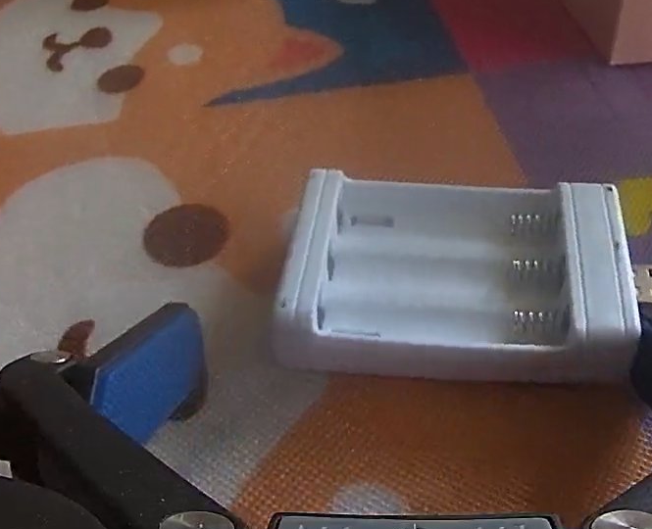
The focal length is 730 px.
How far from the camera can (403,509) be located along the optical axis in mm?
139

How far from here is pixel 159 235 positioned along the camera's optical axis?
0.19 metres

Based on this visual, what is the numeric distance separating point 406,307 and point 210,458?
5.4cm

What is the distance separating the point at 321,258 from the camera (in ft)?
0.53

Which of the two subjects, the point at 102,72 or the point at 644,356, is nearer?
the point at 644,356

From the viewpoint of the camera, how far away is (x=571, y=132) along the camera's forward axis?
0.21 meters

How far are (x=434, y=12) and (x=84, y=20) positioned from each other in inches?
5.46

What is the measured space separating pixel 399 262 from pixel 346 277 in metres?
0.01

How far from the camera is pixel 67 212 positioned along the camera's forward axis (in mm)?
200

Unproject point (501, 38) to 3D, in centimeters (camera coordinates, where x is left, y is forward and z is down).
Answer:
(-6.1, 24.4, -7.9)

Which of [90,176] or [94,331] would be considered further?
[90,176]

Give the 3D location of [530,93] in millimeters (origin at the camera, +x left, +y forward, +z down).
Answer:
(-65, 223, -54)

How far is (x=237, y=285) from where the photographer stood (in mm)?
180

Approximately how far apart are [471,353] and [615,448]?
0.04m

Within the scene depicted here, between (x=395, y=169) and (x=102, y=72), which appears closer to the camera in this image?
(x=395, y=169)

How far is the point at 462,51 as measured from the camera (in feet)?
0.79

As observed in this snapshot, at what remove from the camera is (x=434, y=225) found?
0.17 m
